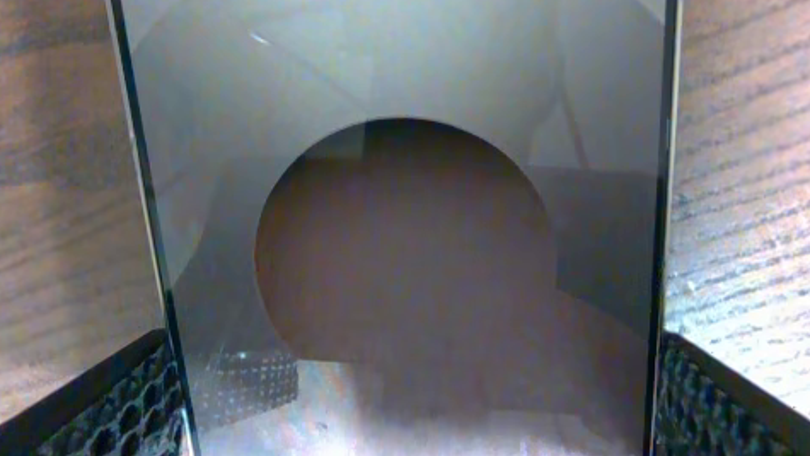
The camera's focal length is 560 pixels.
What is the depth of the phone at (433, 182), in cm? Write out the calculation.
True size ≈ 7.9 cm
Edges: (140, 189), (669, 177)
Size in the image = √((669 − 140)² + (189 − 177)²) = 529 px
Distance from the camera = focal length × true size ÷ size in the image = 560 × 7.9 ÷ 529 = 8.4 cm
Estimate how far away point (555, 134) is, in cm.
7.9
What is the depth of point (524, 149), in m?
0.080
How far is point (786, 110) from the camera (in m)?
0.086
